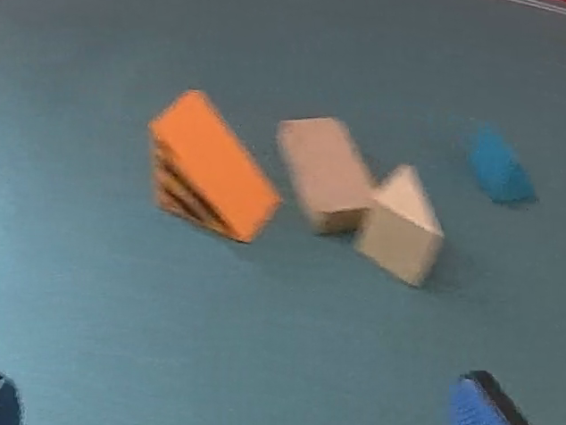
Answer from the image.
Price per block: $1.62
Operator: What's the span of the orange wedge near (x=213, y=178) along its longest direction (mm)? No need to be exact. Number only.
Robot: 59
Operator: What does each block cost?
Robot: Each block costs $1.62.
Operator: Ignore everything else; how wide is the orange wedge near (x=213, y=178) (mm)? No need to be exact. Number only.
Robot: 40
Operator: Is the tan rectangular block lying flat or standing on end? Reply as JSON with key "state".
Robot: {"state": "lying flat"}
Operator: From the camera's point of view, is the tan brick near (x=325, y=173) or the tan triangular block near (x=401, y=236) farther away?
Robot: tan brick
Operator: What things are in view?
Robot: An orange wedge, a tan rectangular block, a tan triangular block, a small blue piece and parts of the gripper are in view on a teal surface.
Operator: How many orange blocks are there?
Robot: Just one
